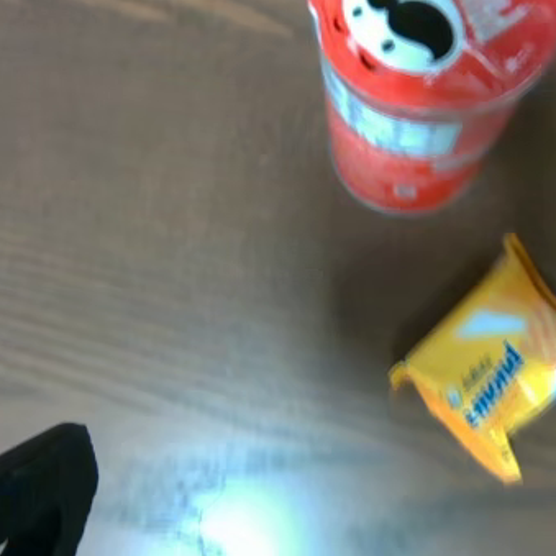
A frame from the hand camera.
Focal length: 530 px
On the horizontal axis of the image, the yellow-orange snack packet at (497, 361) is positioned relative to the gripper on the right.
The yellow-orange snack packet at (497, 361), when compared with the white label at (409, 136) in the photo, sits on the right.
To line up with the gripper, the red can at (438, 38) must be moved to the left in this image.
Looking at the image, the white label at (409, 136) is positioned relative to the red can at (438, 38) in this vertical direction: down.
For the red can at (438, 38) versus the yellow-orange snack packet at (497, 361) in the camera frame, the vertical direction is up.
